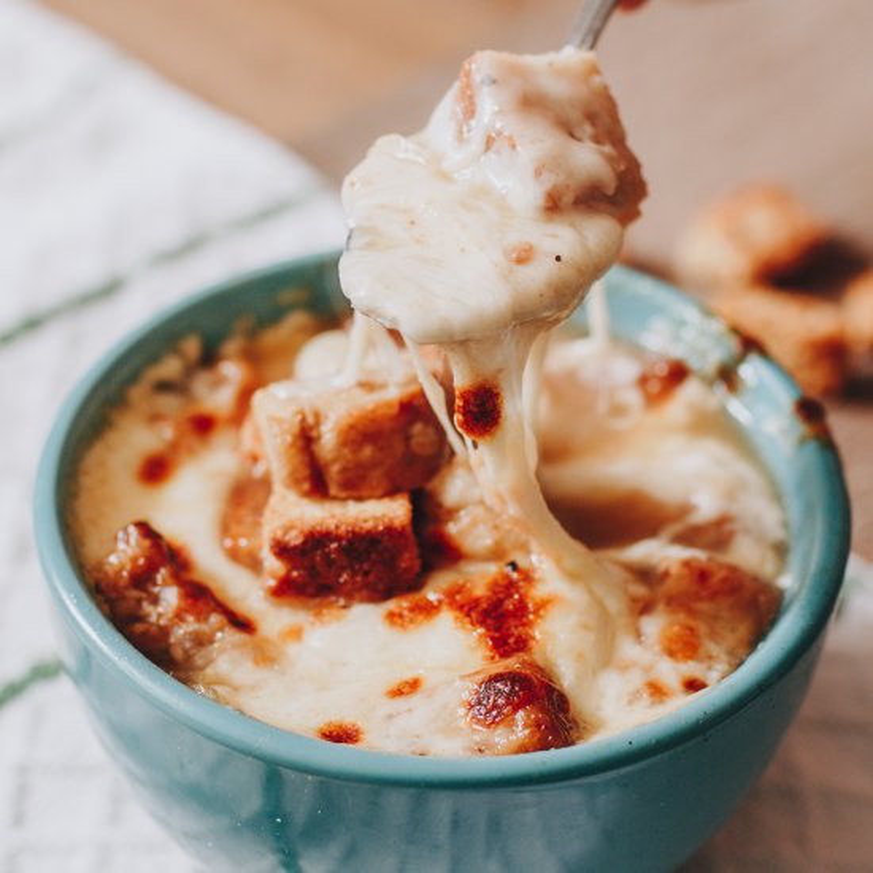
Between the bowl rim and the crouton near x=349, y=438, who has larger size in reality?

The bowl rim

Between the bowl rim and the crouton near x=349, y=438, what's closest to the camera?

The bowl rim

